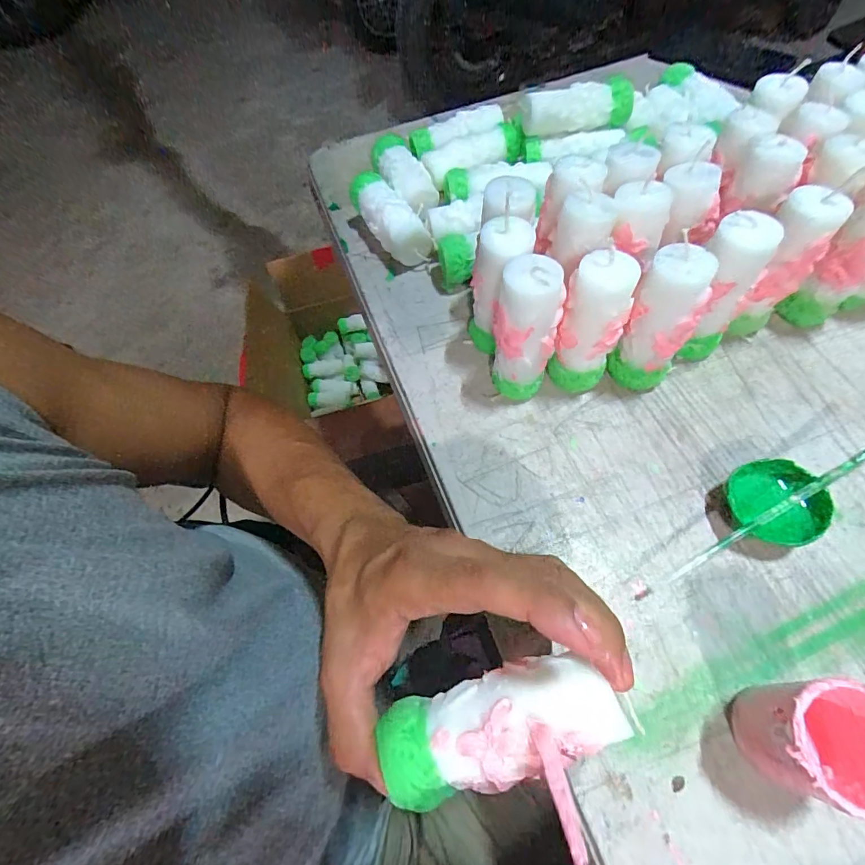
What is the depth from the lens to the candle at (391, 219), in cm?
43.8
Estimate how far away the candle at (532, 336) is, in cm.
31.5
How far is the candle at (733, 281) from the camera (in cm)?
32.2
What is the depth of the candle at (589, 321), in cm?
31.3
